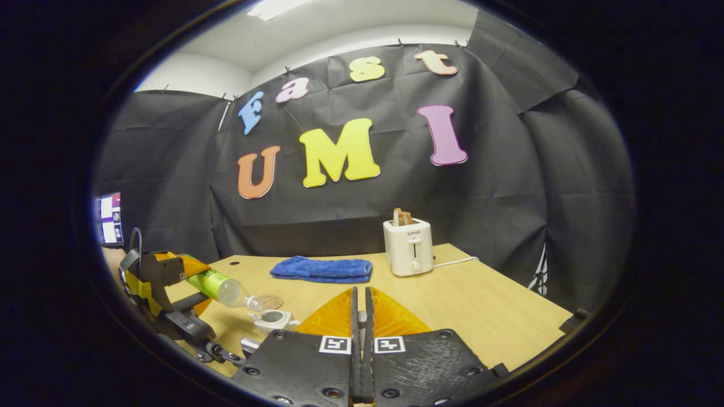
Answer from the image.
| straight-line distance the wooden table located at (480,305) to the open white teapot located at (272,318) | 36.7 centimeters |
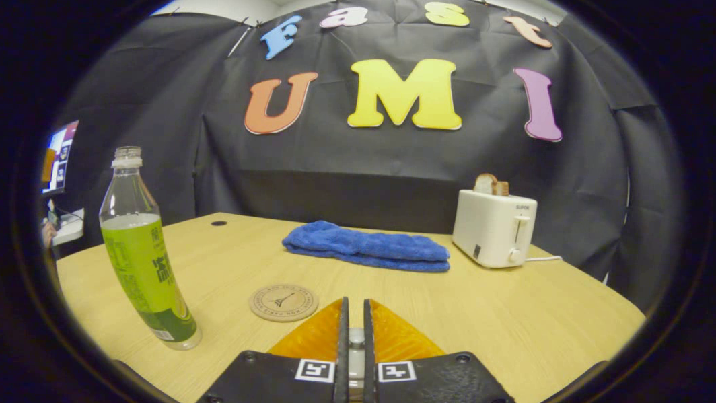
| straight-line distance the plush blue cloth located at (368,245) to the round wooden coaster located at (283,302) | 21.2 centimeters |
